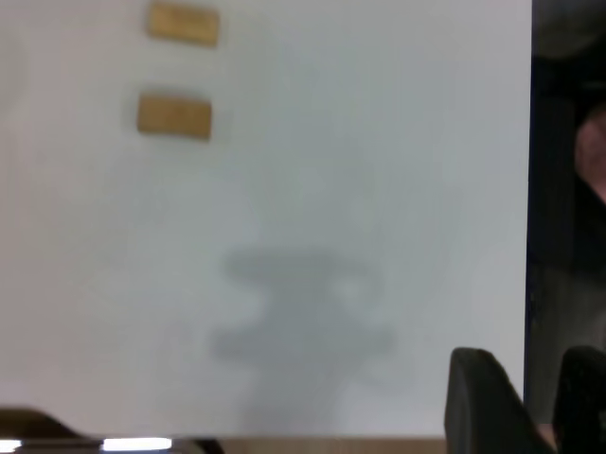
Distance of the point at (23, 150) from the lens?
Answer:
Approx. 19.9 in.
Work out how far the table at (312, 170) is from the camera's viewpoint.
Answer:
Approx. 21.4 in.
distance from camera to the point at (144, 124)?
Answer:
Approx. 19.6 in.
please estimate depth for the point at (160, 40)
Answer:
Approx. 20.9 in.
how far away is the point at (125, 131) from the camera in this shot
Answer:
Approx. 20.5 in.
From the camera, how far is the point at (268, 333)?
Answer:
Approx. 20.6 in.
